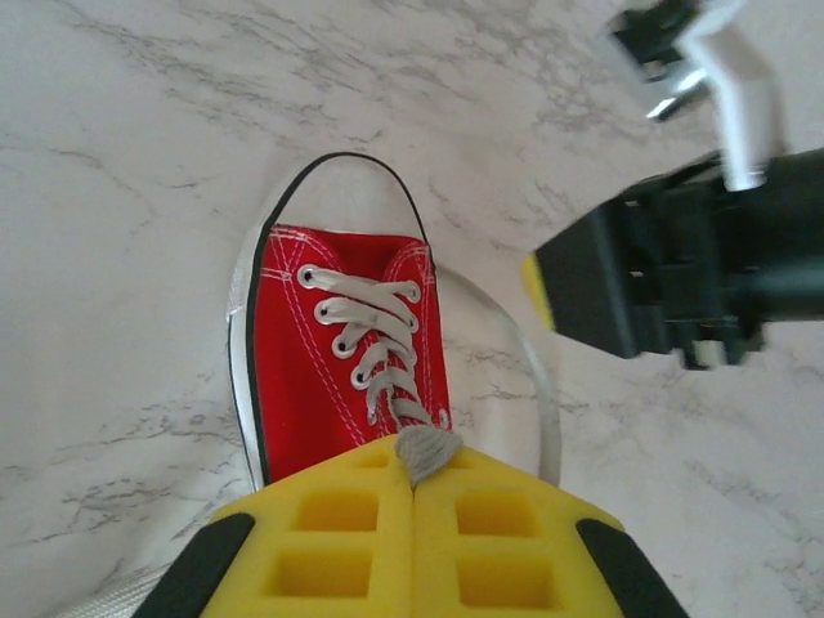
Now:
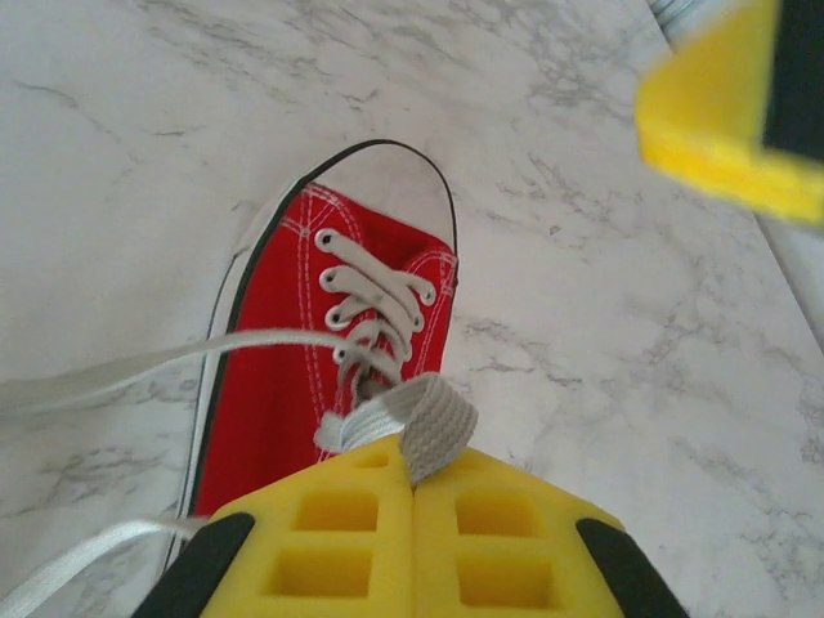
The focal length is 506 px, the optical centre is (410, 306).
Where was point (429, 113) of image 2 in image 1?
[433, 149]
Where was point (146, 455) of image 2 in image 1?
[158, 485]
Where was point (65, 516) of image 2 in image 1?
[84, 543]
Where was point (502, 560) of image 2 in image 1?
on the gripper
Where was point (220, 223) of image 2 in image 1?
[230, 266]
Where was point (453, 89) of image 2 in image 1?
[458, 123]
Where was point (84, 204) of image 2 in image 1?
[106, 255]
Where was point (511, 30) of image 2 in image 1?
[519, 60]
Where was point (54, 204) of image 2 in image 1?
[80, 256]
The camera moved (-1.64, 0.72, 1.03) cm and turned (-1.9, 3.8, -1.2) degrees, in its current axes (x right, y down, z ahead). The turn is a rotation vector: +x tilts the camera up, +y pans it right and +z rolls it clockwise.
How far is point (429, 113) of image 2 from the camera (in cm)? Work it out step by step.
In image 1: (433, 149)
Lens distortion: small
With the camera's turn undone = (433, 149) rotated by (1.9, -3.8, 1.2) degrees = (403, 131)
Disparity in x = 403 - 429 = -26 px
Pixels from centre = 403 - 410 = -7 px
Depth = (focal length × move right - pixels from centre × move ahead) / disparity = (506 × (-1.64) - (-7) × 1.03) / (-26) = (-829.84 - (-7.21)) / (-26) = -822.63 / (-26) = 31.6 cm
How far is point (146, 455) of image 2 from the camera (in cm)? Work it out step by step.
In image 1: (158, 485)
Lens distortion: small
With the camera's turn undone = (158, 485) rotated by (1.9, -3.8, 1.2) degrees = (114, 467)
Disparity in x = 114 - 146 = -32 px
Pixels from centre = 114 - 410 = -296 px
Depth = (focal length × move right - pixels from centre × move ahead) / disparity = (506 × (-1.64) - (-296) × 1.03) / (-32) = (-829.84 - (-304.88)) / (-32) = -524.96 / (-32) = 16.4 cm
